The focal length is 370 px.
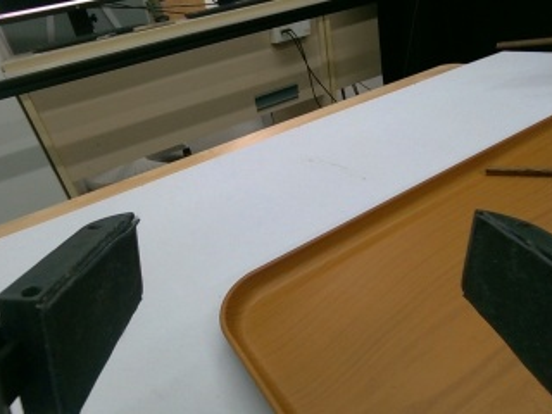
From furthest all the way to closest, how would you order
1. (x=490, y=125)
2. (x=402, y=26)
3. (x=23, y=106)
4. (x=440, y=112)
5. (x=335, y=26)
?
1. (x=335, y=26)
2. (x=402, y=26)
3. (x=23, y=106)
4. (x=440, y=112)
5. (x=490, y=125)

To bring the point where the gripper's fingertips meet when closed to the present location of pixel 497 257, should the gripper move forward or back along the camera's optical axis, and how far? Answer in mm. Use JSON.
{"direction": "back", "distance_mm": 27}

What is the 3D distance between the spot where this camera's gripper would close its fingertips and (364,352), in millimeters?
92

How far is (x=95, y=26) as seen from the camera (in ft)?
5.562

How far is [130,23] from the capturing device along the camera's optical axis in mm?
1743

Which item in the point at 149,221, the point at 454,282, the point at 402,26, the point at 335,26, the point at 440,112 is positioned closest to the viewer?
the point at 454,282

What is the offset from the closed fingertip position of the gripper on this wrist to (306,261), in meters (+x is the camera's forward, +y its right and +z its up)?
(0.118, 0.012, -0.027)

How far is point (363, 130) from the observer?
420mm

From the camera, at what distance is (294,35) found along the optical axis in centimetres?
146.2

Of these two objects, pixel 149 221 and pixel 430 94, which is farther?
pixel 430 94

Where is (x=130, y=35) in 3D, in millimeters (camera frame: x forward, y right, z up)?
(1218, -486, 572)

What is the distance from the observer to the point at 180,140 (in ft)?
4.732

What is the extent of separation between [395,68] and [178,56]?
31.65 inches

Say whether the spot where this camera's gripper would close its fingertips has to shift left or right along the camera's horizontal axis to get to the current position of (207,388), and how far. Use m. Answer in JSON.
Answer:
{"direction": "left", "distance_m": 0.038}

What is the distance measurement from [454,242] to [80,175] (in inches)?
52.98

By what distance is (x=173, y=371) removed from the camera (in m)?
0.183

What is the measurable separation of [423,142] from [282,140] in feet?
0.505

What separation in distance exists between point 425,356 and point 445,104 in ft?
1.189

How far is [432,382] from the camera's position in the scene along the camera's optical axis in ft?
0.509

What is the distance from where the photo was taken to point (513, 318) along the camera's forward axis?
0.082 meters

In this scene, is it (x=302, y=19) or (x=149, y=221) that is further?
(x=302, y=19)

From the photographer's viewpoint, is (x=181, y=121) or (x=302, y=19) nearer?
(x=302, y=19)

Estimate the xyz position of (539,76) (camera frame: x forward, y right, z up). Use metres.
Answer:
(0.475, 0.328, 0.163)

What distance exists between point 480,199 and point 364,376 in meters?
0.163

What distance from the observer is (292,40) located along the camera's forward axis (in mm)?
1484

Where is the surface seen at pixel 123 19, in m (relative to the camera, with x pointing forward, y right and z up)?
(1.743, -0.731, 0.895)
